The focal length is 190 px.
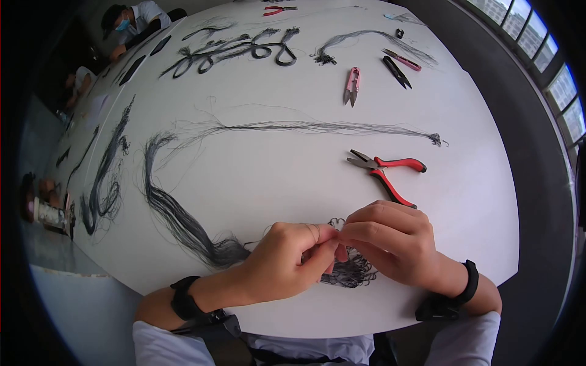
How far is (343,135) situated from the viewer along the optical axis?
0.866 ft

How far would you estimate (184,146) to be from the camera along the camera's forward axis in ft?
0.875

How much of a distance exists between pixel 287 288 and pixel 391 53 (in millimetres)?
491

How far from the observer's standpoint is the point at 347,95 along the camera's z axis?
28.7 cm

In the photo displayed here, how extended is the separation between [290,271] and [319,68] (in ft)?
1.119

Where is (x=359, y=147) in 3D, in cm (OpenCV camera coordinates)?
(7.7, -5.3, 25.6)

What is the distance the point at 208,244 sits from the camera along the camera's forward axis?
0.736 feet

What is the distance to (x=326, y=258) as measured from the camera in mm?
151

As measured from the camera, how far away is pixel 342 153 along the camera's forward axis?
0.832 ft

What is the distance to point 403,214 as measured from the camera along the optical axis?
13.9cm

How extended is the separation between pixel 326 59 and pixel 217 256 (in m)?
0.397

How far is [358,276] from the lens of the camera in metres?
0.208

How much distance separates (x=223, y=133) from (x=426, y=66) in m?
0.485

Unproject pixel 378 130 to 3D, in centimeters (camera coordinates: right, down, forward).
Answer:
(11.3, -8.5, 26.8)

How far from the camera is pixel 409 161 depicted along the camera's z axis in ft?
0.785

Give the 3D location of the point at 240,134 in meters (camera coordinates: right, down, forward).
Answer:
(-0.099, -0.078, 0.269)

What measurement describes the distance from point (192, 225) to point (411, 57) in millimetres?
576
